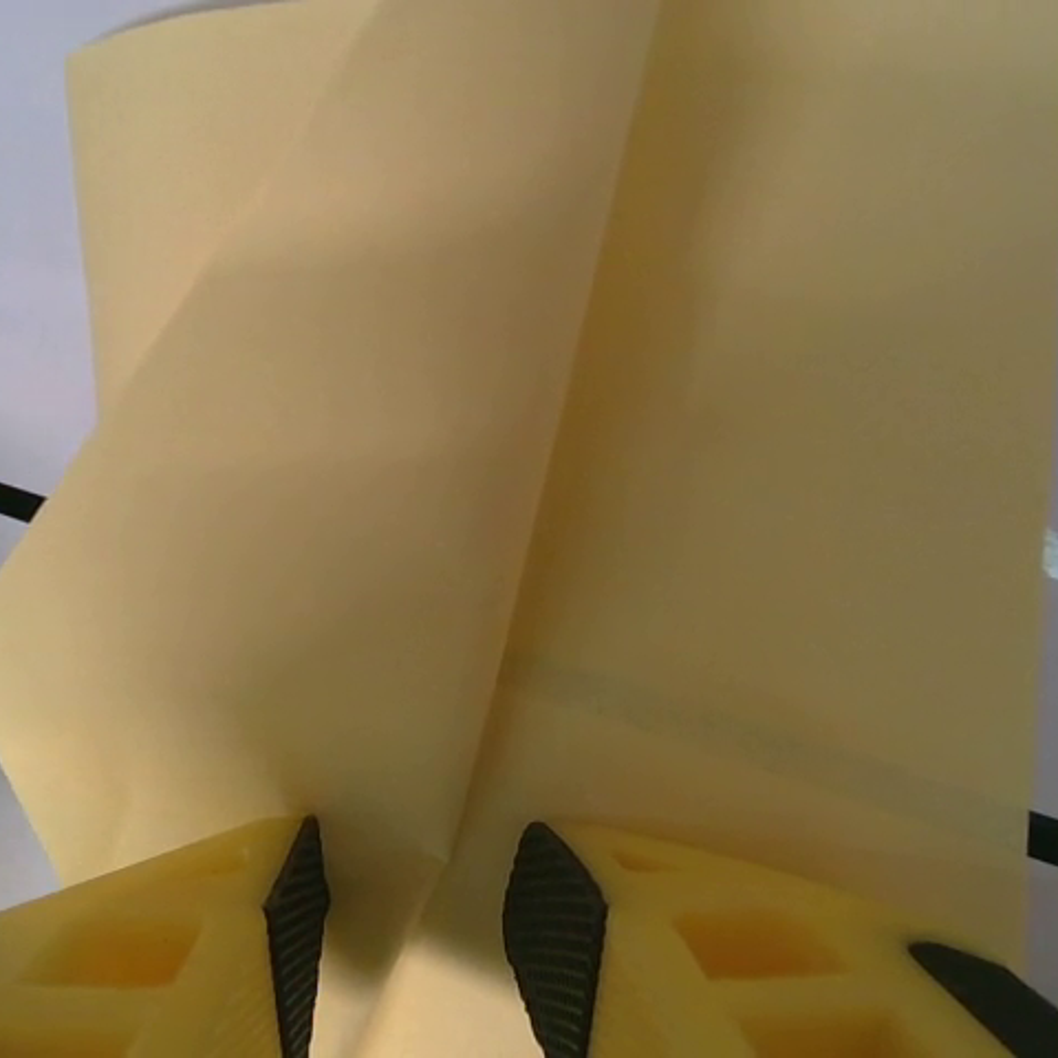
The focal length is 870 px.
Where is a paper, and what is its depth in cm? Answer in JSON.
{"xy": [765, 655], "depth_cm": 7.9}
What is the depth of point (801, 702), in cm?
7.9
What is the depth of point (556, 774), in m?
0.088
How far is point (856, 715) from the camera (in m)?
0.077
